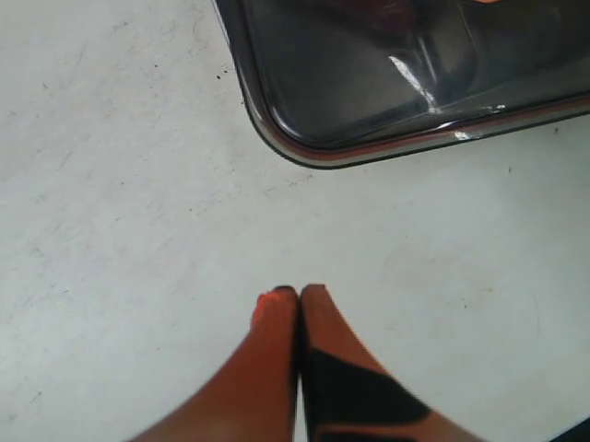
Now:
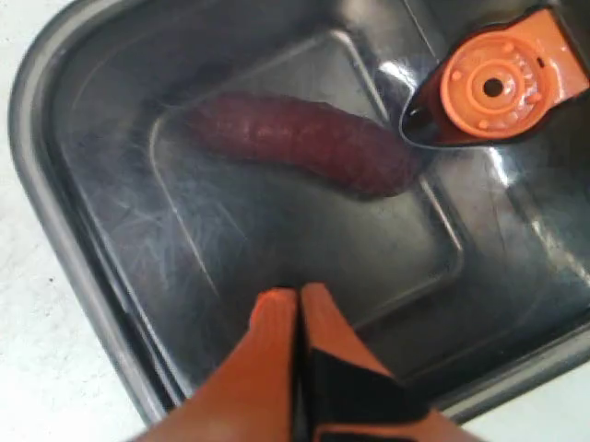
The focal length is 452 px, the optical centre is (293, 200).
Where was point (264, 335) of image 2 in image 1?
on the gripper
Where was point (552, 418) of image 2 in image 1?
[460, 201]
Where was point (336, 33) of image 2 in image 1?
out of view
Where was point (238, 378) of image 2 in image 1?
on the gripper
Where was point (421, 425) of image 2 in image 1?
on the gripper
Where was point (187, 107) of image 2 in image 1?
out of view
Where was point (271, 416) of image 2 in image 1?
on the gripper
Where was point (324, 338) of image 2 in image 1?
on the gripper
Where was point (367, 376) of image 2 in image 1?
on the gripper
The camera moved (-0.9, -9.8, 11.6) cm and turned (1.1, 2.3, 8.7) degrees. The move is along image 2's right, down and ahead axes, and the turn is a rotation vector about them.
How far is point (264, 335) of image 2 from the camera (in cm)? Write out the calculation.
Match in image 1: it moves with the camera, so can't triangulate
Depth by eye: about 8.9 cm
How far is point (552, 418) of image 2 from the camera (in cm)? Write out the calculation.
Match in image 1: (460, 201)
Lens distortion: small
Without the rotation = (460, 201) rotated by (-1.1, -2.3, -8.7) degrees = (439, 186)
Disparity in y = 186 - 418 = -232 px
Pixels from centre = 186 - 200 = -14 px
Depth = (focal length * move down - pixels from centre * move ahead) / disparity = (452 * (-9.8) - (-14) * 11.6) / (-232) = (-4429.6 - (-162.4)) / (-232) = -4267.2 / (-232) = 18.4 cm
